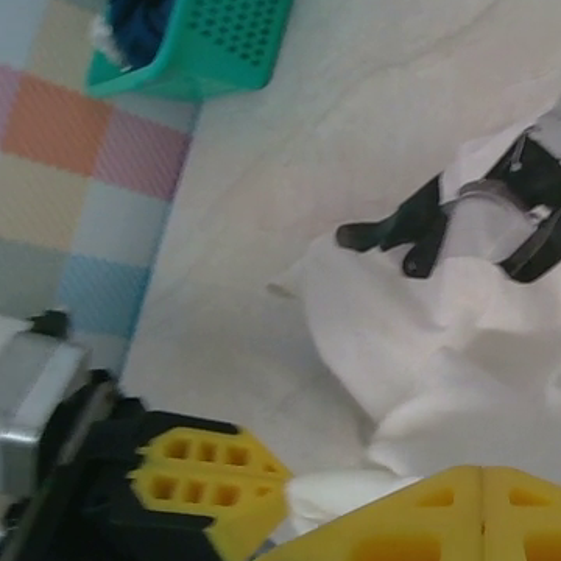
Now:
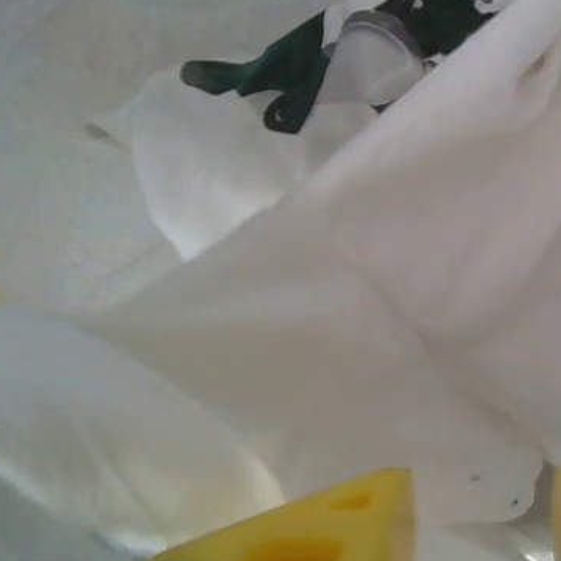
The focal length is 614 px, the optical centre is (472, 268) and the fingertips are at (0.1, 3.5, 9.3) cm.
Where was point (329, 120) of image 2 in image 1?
[455, 270]
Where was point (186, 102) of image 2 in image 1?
[340, 260]
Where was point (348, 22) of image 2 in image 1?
[462, 190]
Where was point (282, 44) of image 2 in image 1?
[410, 203]
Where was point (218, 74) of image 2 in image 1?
[363, 233]
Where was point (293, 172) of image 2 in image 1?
[430, 312]
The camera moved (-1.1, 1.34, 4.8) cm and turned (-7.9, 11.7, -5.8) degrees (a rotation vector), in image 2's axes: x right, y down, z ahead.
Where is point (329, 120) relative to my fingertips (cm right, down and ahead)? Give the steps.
Match in image 1: (455, 270)
Lens distortion: small
With the camera's turn undone = (455, 270) rotated by (7.9, -11.7, 5.8) degrees = (331, 175)
Disparity in y = 175 - 120 = 55 px
Pixels from centre = 175 - 268 = -93 px
Depth = (focal length * move down - pixels from centre * move ahead) / disparity = (614 * 1.34 - (-93) * 4.8) / 55 = (822.76 - (-446.4)) / 55 = 1269.16 / 55 = 23.1 cm
Right of the camera = (x - centre x) * depth / focal length = (329 - 472) * 23.1 / 614 = -5.4 cm
Down from the camera = (y - centre y) * depth / focal length = (120 - 268) * 23.1 / 614 = -5.6 cm
From the fingertips = (right, down, depth) - fingertips = (-5.4, -5.6, 23.1) - (0.1, 3.5, 9.3) = (-5.5, -9.1, 13.8) cm
Is that point where the fingertips would close? no
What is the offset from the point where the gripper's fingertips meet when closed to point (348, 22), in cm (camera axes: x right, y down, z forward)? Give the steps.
Match in image 1: (462, 190)
Lens distortion: small
With the camera's turn undone = (462, 190) rotated by (7.9, -11.7, 5.8) degrees = (345, 92)
Disparity in y = 92 - 22 = 70 px
Pixels from centre = 92 - 268 = -176 px
Depth = (focal length * move down - pixels from centre * move ahead) / disparity = (614 * 1.34 - (-176) * 4.8) / 70 = (822.76 - (-844.8)) / 70 = 1667.56 / 70 = 23.8 cm
Right of the camera = (x - centre x) * depth / focal length = (348 - 472) * 23.8 / 614 = -4.8 cm
Down from the camera = (y - centre y) * depth / focal length = (22 - 268) * 23.8 / 614 = -9.5 cm
From the fingertips = (right, down, depth) - fingertips = (-4.8, -9.5, 23.8) - (0.1, 3.5, 9.3) = (-4.9, -13.0, 14.5) cm
Is that point where the fingertips would close? no
